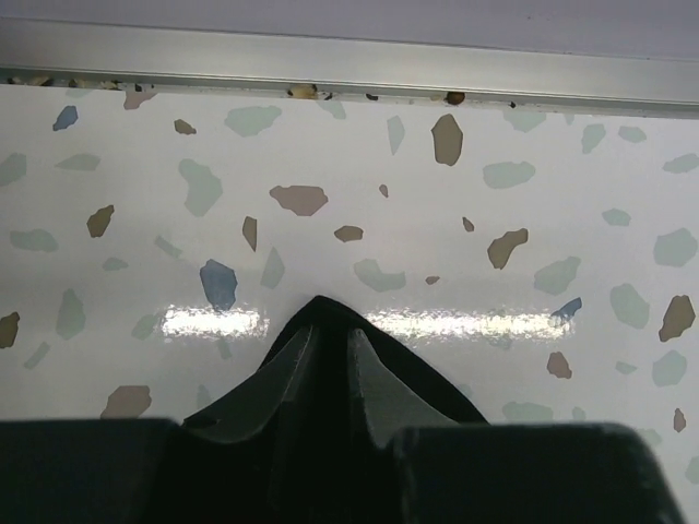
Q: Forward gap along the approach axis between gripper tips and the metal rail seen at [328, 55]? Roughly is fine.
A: Around 0.11 m to go.
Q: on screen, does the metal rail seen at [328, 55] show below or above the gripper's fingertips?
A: The metal rail seen at [328, 55] appears above the gripper's fingertips in the picture.
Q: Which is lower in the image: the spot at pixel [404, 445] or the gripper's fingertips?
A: The spot at pixel [404, 445] is lower in the image.
